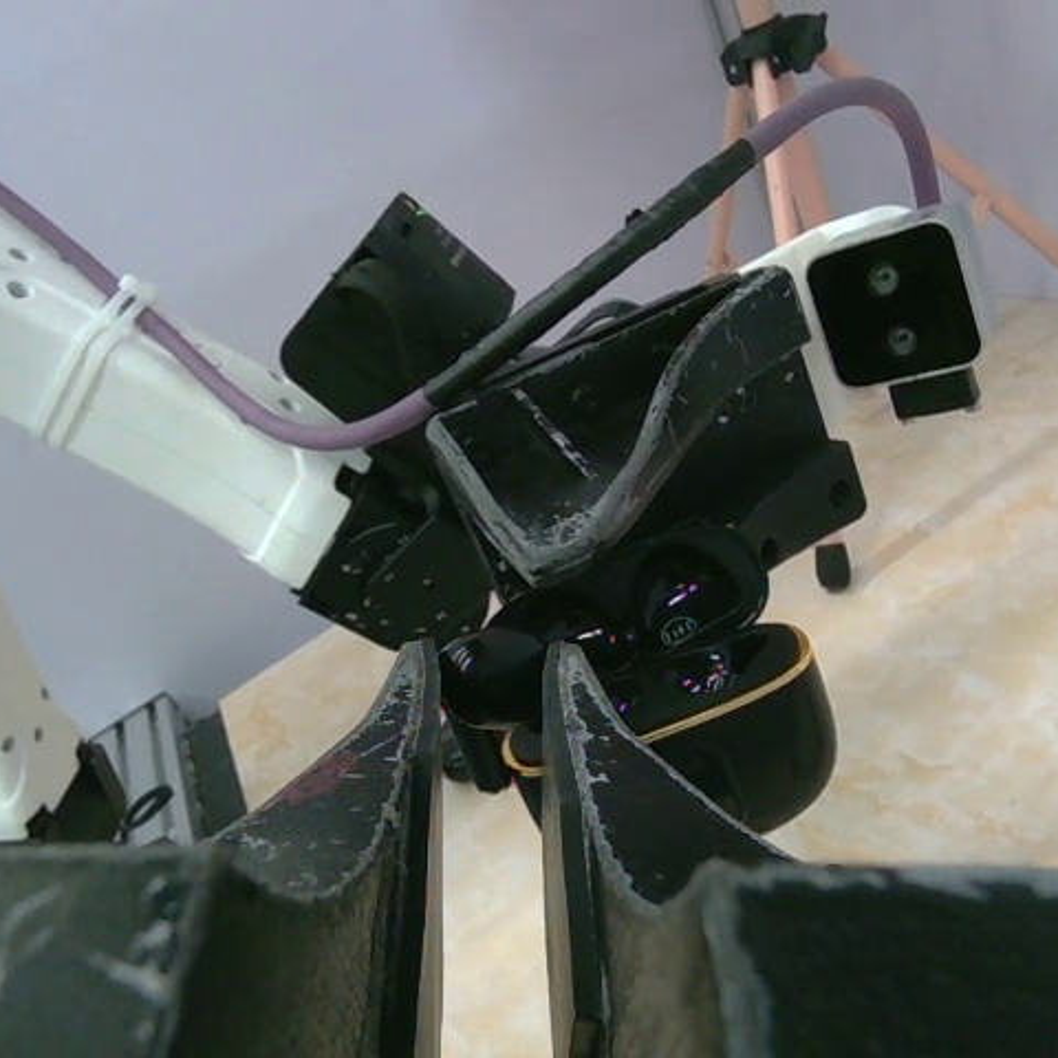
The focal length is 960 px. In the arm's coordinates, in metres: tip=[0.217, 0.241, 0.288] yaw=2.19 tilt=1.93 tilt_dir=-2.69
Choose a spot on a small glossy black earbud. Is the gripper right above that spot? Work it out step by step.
Small glossy black earbud: pixel (492, 657)
Going straight down, the gripper lands at: (504, 668)
Error right in the image ≈ -0.002 m
Error up in the image ≈ 0.001 m
Image right, in the arm's axes = (cos(yaw), sin(yaw)) = (cos(2.19), sin(2.19)) = (-0.580, 0.814)
Image up, in the arm's axes = (-sin(yaw), cos(yaw)) = (-0.814, -0.580)
Move = error right × image right + error up × image up = -0.002 × (-0.580, 0.814) + 0.001 × (-0.814, -0.580) = (0.000, -0.002) m
Goal = tip + move = (0.217, 0.241) + (0.000, -0.002) = (0.217, 0.239) m
Length of the move = √(0.000² + (-0.002)²) = 0.002 m
Lined up (within 0.02 m)? 0.002 < 0.02, so yes
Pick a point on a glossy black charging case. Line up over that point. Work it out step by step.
Glossy black charging case: pixel (741, 739)
Going straight down, the gripper lands at: (504, 668)
Error right in the image ≈ 0.031 m
Error up in the image ≈ -0.003 m
Image right, in the arm's axes = (cos(yaw), sin(yaw)) = (cos(2.19), sin(2.19)) = (-0.580, 0.814)
Image up, in the arm's axes = (-sin(yaw), cos(yaw)) = (-0.814, -0.580)
Move = error right × image right + error up × image up = 0.031 × (-0.580, 0.814) + (-0.003) × (-0.814, -0.580) = (-0.016, 0.027) m
Goal = tip + move = (0.217, 0.241) + (-0.016, 0.027) = (0.201, 0.268) m
Length of the move = √((-0.016)² + 0.027²) = 0.031 m
Lined up before moving (within 0.02 m)? 0.031 ≥ 0.02, so no
